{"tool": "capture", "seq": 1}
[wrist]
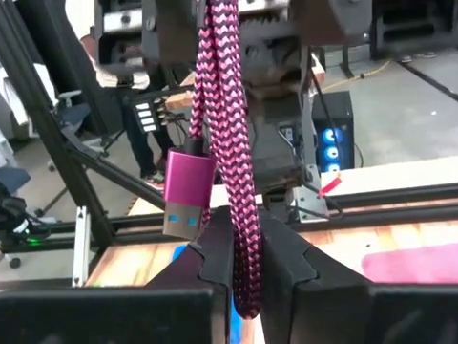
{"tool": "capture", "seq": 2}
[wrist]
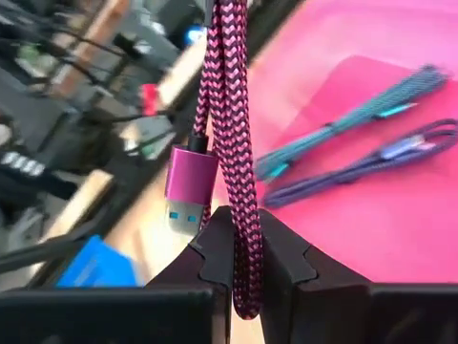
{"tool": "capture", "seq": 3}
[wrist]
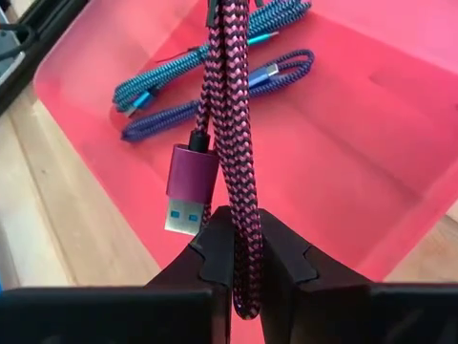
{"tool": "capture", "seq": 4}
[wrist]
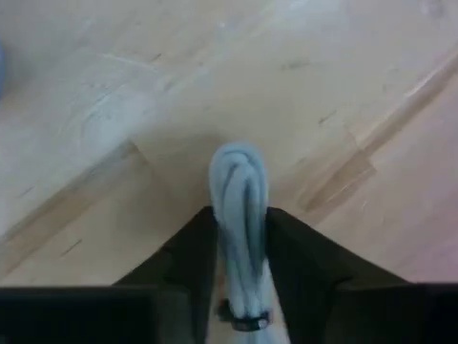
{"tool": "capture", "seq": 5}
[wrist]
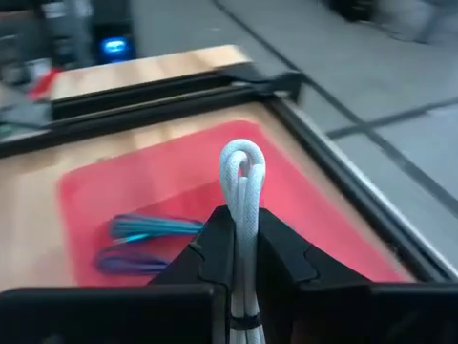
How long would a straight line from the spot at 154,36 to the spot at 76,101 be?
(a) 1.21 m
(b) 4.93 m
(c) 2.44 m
c
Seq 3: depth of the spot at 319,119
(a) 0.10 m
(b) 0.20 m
b
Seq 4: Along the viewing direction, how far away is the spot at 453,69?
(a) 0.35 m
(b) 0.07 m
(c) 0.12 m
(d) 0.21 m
c
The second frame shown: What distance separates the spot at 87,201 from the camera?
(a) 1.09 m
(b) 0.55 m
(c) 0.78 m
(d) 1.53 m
b
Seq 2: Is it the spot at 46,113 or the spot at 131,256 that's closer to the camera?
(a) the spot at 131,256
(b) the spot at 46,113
b
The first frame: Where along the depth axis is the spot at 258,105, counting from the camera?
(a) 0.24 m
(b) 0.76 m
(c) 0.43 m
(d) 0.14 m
a
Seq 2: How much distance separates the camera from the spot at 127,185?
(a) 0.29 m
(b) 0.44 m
b
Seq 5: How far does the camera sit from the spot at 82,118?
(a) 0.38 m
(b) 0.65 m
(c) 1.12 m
a
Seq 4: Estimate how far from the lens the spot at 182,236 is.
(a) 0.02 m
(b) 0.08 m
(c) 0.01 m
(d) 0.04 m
b
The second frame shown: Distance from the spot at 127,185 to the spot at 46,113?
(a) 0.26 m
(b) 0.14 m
b
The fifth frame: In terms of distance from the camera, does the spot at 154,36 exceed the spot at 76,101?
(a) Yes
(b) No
a
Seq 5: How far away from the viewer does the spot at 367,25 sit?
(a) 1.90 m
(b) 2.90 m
b
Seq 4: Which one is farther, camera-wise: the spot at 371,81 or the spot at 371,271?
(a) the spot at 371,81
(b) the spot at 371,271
a
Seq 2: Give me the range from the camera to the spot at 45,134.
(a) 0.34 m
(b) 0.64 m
a
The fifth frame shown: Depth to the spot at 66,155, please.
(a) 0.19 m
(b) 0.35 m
b
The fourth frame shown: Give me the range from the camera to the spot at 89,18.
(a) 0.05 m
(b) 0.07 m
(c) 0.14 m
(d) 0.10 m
d
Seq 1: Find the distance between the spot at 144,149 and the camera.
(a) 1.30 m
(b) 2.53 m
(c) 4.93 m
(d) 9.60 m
b
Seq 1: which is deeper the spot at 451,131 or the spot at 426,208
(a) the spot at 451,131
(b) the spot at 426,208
a
